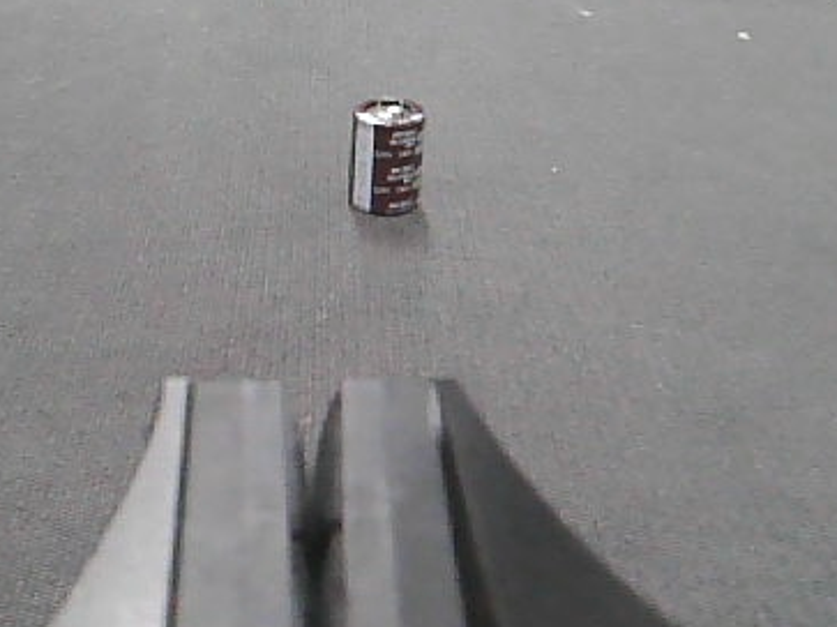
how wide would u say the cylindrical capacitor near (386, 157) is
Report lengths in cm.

I'd put it at 3 centimetres.

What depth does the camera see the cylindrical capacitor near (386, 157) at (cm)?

47 centimetres.

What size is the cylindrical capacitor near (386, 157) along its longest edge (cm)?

Roughly 5 centimetres at its longest.

